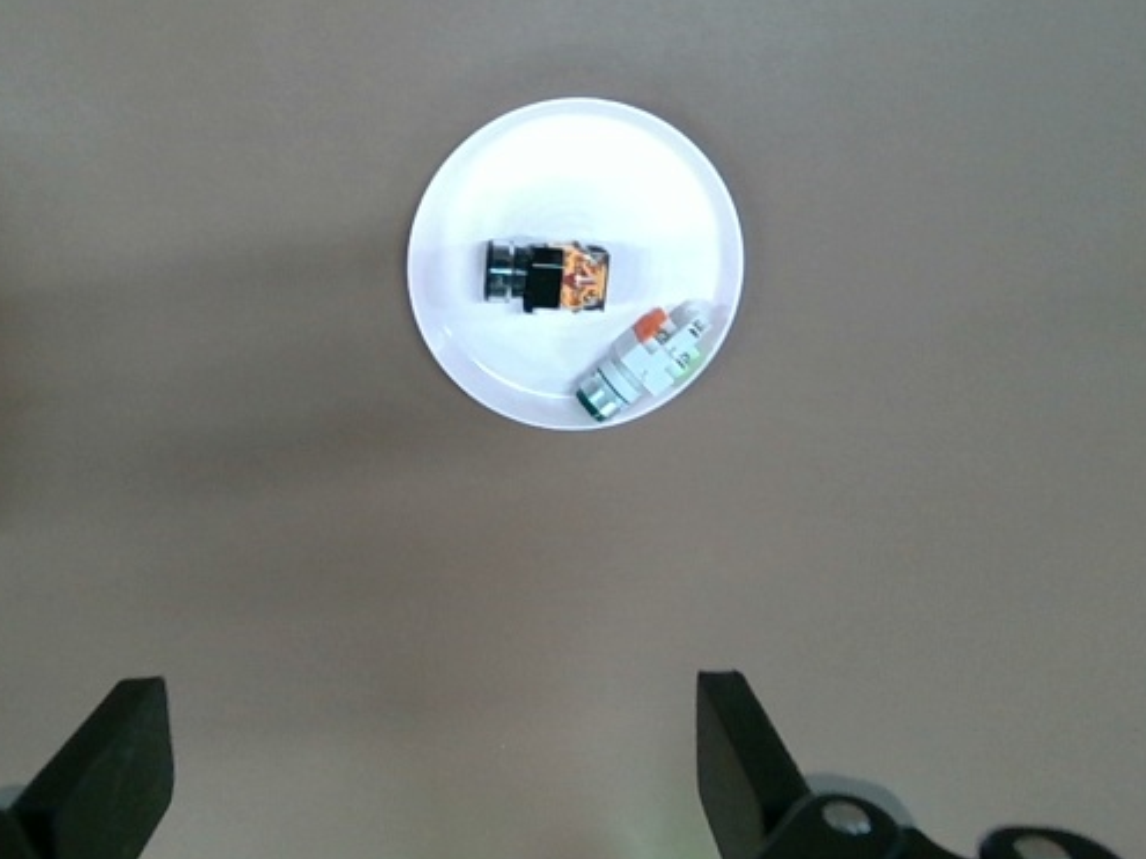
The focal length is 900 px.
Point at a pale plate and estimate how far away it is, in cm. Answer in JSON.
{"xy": [566, 170], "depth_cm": 49.3}
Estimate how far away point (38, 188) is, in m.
0.51
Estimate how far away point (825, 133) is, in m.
0.49
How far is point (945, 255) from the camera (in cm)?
50.5
